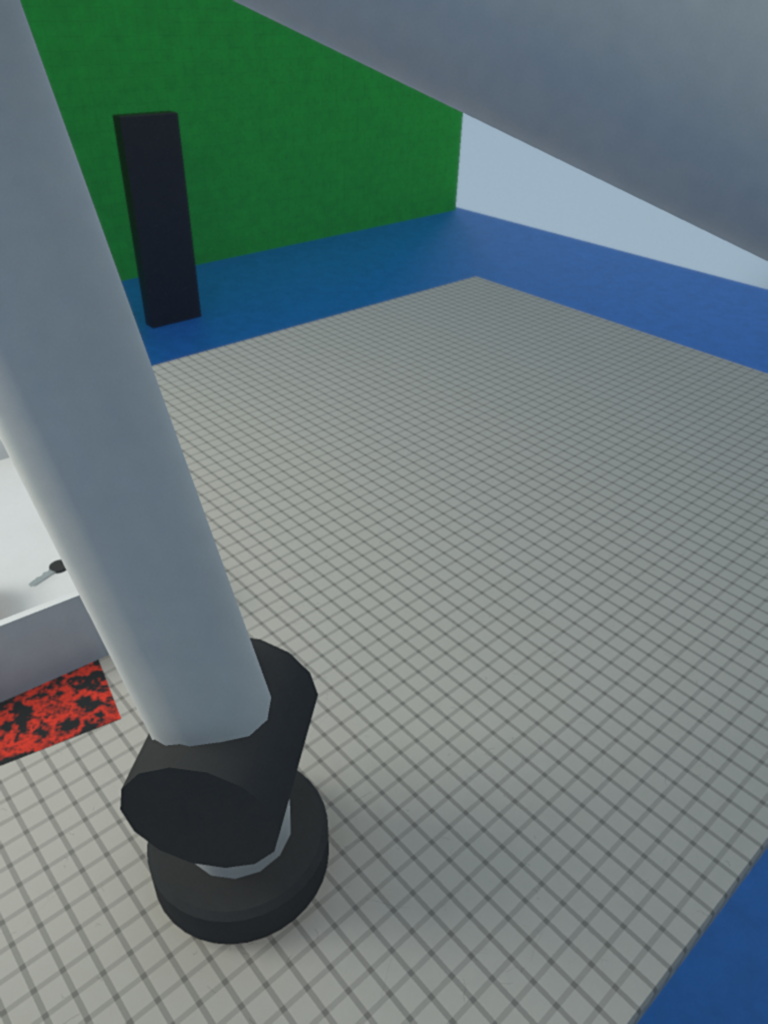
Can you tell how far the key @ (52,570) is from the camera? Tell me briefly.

From the viewpoint of this photo, the key @ (52,570) is 74.3 centimeters away.

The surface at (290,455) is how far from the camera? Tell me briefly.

The camera is separated from the surface at (290,455) by 95.4 centimeters.

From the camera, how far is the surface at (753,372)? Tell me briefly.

The surface at (753,372) is at a depth of 120.8 centimeters.

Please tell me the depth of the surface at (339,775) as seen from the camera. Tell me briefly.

The surface at (339,775) is at a depth of 56.5 centimeters.

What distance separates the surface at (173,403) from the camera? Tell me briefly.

The camera sees the surface at (173,403) at a depth of 106.5 centimeters.

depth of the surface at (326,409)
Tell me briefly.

The surface at (326,409) sits 106.2 centimeters from the camera.

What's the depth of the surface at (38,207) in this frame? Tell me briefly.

The surface at (38,207) is at a depth of 25.7 centimeters.

